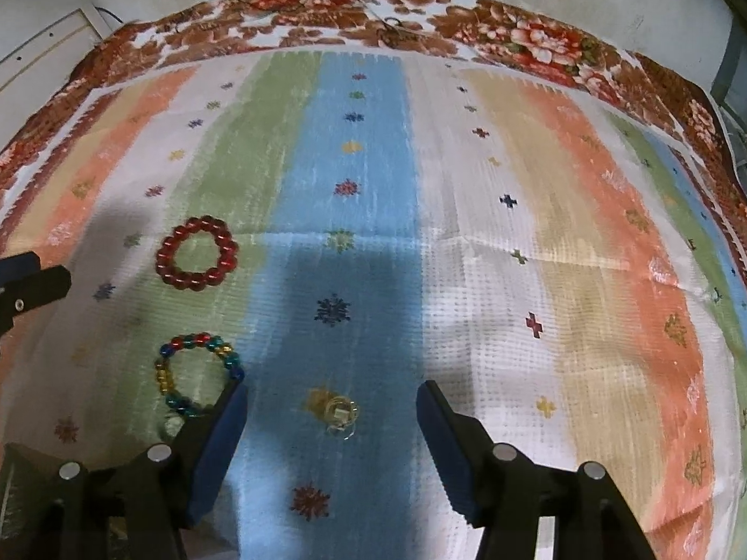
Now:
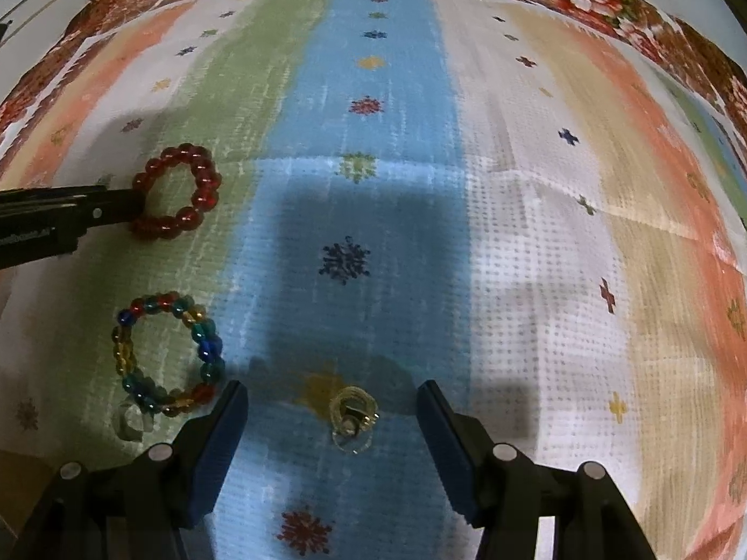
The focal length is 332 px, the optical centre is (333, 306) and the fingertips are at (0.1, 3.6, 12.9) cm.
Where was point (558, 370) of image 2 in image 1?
[489, 380]
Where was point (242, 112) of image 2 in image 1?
[250, 190]
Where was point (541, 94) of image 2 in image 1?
[489, 165]
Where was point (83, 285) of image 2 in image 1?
[126, 325]
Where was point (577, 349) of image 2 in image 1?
[506, 365]
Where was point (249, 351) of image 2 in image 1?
[266, 374]
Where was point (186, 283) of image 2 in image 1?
[215, 326]
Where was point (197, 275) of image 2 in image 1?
[224, 321]
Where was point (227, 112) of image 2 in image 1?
[237, 189]
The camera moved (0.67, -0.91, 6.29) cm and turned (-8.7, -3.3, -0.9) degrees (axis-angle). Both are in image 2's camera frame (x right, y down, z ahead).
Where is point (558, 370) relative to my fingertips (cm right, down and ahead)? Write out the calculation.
Same point in image 1: (489, 380)
Lens distortion: too large to triangulate
Estimated depth ≈ 12.0 cm
Right of the camera ≈ 10.0 cm
Down from the camera ≈ 2.8 cm
Offset = (right, down, depth) − fingertips = (10.0, 2.8, 12.0) − (0.1, 3.6, 12.9) = (9.9, -0.8, -0.9) cm
If I closed now, would that point be between the fingertips? no
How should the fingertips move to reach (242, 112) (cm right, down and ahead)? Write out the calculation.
Same point in image 1: (250, 190)
Lens distortion: too large to triangulate
Estimated depth ≈ 19.4 cm
Right of the camera ≈ -6.3 cm
Down from the camera ≈ -13.4 cm
Offset = (right, down, depth) − fingertips = (-6.3, -13.4, 19.4) − (0.1, 3.6, 12.9) = (-6.4, -17.0, 6.5) cm
If I closed now, would that point be between the fingertips? no
